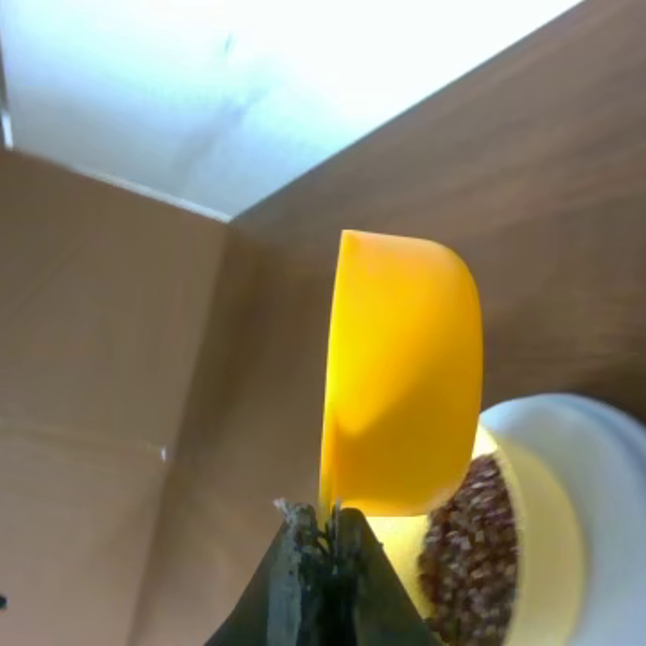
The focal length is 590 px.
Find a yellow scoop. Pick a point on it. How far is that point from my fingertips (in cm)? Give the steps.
Where the fingertips would meet: at (333, 535), depth: about 9.5 cm
Yellow scoop: at (404, 347), depth: about 11.3 cm
Forward = object depth - fingertip depth = 11.3 - 9.5 = 1.8 cm
Right of the fingertips: about 1.4 cm
Down from the fingertips: about -3.0 cm
Distance = sqrt(forward^2 + right^2 + down^2) = sqrt(1.8^2 + 1.4^2 + (-3.0)^2) = 3.8 cm
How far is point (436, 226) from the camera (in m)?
0.454
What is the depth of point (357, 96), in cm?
54.7
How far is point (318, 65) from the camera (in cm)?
51.2
